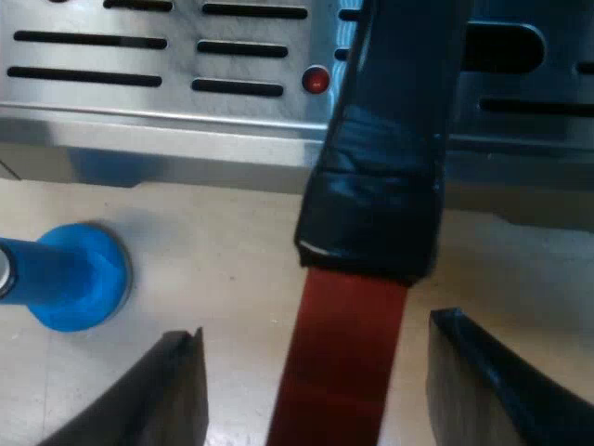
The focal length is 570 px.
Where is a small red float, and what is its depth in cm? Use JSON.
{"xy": [316, 79], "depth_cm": 21.9}
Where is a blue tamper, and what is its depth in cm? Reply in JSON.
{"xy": [70, 274], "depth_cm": 24.3}
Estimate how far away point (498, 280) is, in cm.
25.6
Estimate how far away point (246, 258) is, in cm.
27.0
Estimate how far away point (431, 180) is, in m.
0.104
